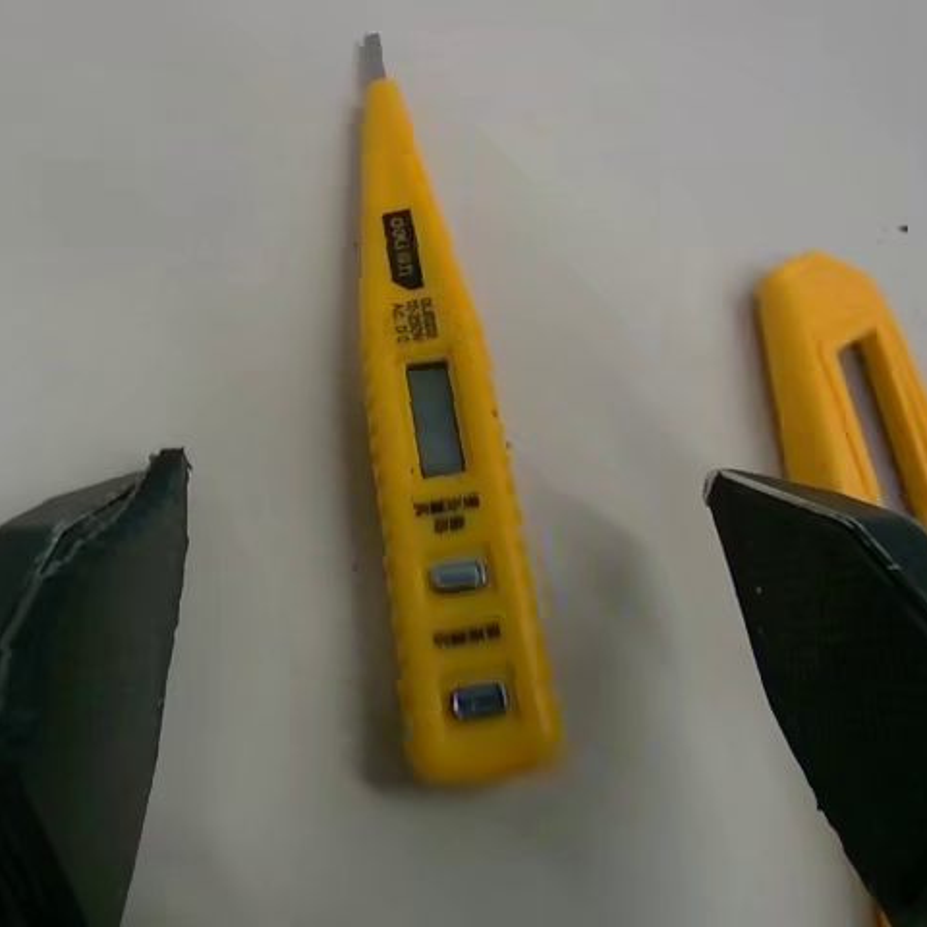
width check, the yellow tester pen vs 3 cm: is it wider No.
Say the depth of the yellow tester pen. Answer in a sentence. The camera is 9.9 cm from the yellow tester pen.
